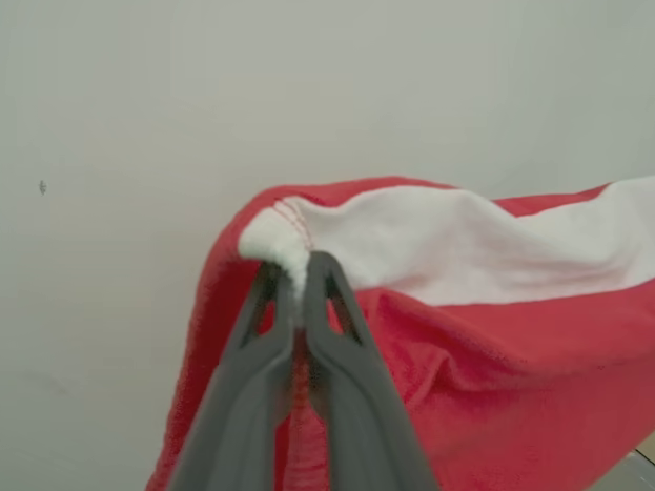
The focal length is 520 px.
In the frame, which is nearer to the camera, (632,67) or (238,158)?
(238,158)

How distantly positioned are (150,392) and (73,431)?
0.222 feet

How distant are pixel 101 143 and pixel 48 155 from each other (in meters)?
0.033

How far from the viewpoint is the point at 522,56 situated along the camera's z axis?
52.6 centimetres

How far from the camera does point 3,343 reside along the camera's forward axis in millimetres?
338

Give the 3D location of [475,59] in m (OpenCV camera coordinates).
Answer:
(0.140, -0.176, 0.489)

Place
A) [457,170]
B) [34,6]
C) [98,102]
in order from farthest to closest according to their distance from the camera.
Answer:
[457,170], [98,102], [34,6]

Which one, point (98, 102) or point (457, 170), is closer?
point (98, 102)

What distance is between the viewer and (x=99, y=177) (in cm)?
32.8

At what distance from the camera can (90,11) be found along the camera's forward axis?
28.0 centimetres

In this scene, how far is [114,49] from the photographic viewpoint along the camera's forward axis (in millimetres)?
298

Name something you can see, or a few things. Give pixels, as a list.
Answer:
- garment (559, 352)

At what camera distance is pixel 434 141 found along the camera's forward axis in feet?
1.669

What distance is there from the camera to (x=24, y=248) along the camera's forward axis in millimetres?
319

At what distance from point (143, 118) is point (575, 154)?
55.8cm

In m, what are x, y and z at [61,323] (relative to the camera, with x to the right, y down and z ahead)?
(-0.192, 0.057, 0.358)

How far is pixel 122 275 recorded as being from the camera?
37.1 cm

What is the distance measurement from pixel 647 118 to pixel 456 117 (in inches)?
15.59
